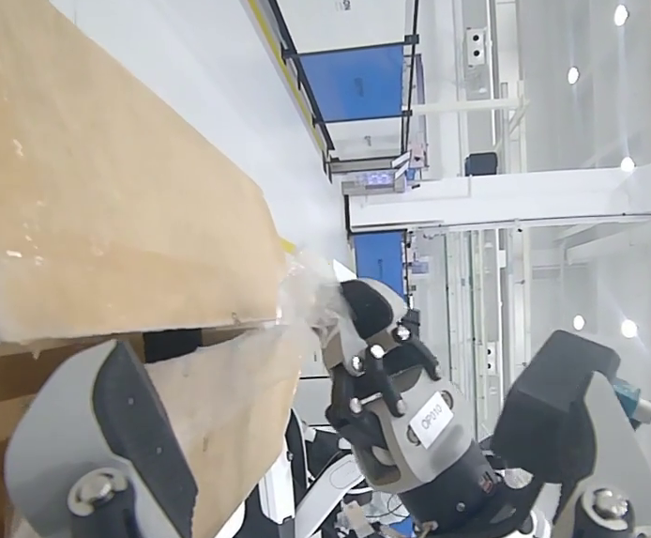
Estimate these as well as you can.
Query: between the point at (x=488, y=295) and the point at (x=397, y=7) which is further from camera
Result: The point at (x=488, y=295)
Query: between the point at (x=494, y=255) and the point at (x=392, y=91) which is further from camera
Result: The point at (x=494, y=255)
Query: between the point at (x=274, y=484) and the point at (x=495, y=322) which is further from camera
Result: The point at (x=495, y=322)
